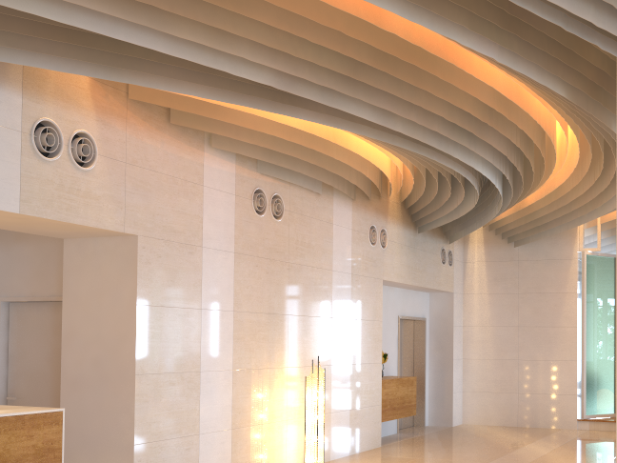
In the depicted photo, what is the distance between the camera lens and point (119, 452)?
7.93 metres

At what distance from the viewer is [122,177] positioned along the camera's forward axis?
26.2 feet

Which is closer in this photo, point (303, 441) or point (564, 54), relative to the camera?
point (564, 54)

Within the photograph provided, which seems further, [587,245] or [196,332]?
[587,245]

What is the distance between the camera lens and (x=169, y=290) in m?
8.46

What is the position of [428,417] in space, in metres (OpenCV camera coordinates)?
(2.34, 3.62, 16.10)

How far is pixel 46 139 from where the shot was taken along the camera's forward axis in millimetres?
7422

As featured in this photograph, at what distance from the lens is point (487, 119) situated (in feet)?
26.9

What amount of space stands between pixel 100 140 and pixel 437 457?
21.5 feet

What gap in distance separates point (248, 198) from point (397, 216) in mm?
4499

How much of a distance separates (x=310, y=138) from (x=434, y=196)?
3076mm

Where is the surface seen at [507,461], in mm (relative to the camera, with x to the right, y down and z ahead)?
(2706, 3137, 11137)

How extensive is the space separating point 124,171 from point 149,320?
1412 millimetres

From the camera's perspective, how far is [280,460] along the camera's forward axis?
10136 mm

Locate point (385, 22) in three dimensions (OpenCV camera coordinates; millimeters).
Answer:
(571, -1527, 6364)

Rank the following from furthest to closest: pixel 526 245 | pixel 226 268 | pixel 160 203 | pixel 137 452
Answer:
pixel 526 245 → pixel 226 268 → pixel 160 203 → pixel 137 452

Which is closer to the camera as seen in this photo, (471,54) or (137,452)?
(471,54)

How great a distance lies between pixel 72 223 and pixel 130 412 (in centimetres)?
185

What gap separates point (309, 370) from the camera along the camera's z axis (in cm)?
1091

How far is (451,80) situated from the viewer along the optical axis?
7283mm

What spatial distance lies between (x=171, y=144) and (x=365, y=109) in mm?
2315

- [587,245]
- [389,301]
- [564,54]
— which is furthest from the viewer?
[587,245]

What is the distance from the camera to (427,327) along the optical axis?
1623 centimetres
